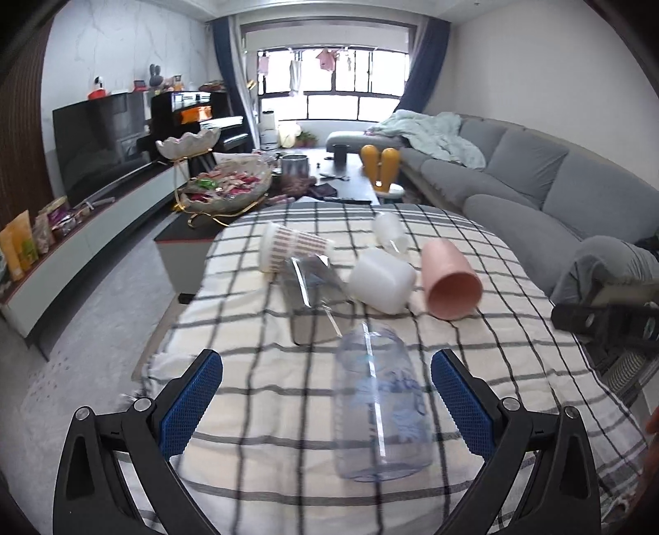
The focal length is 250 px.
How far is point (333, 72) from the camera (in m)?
3.309
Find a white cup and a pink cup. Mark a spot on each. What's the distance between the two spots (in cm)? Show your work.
White cup: pixel (381, 281), depth ≈ 27.2 cm
Pink cup: pixel (452, 287), depth ≈ 29.4 cm
Difference across the image ≈ 10.0 cm
Depth difference = 29.4 - 27.2 = 2.2 cm
Distance = √(difference across the image² + depth difference²) = √(10.0² + 2.2²) = 10.2 cm
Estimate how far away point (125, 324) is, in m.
0.872
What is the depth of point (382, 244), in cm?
40.2
